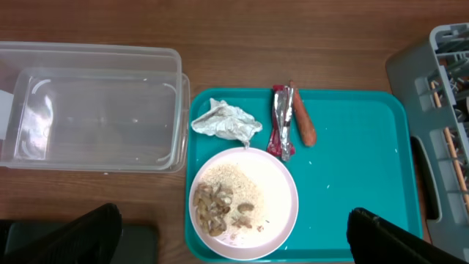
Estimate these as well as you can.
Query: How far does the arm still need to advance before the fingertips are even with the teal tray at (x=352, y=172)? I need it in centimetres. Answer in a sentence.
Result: The remaining forward travel before the fingers are even with the teal tray at (x=352, y=172) is 29.3 cm.
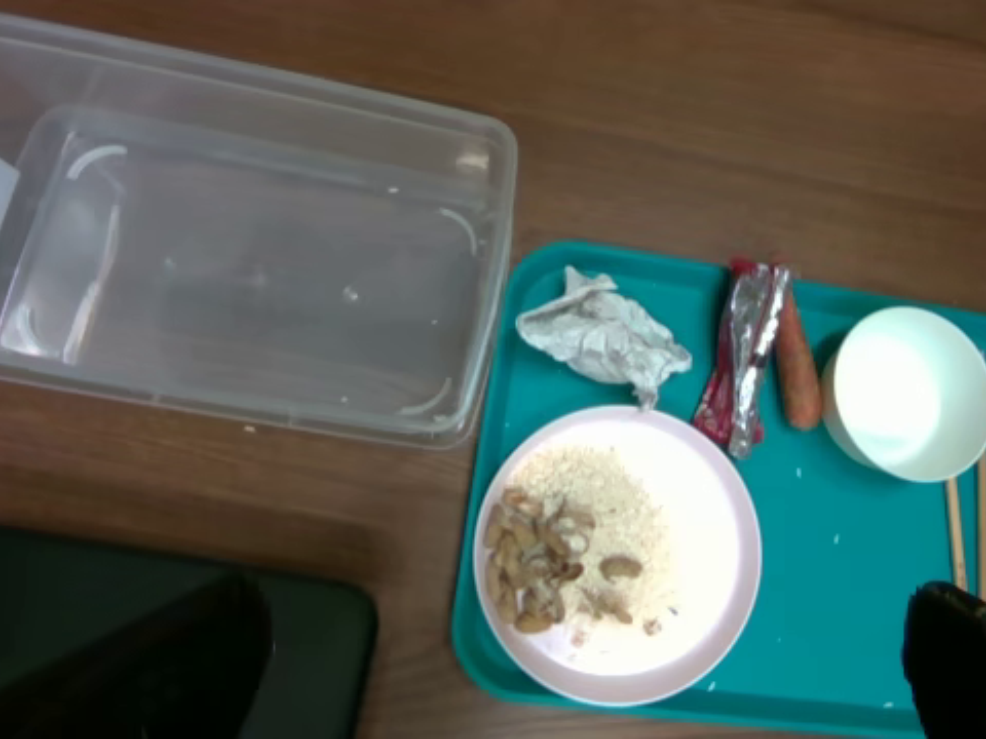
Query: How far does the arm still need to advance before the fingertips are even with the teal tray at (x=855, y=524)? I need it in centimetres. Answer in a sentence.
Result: The remaining forward travel before the fingers are even with the teal tray at (x=855, y=524) is 30.6 cm.
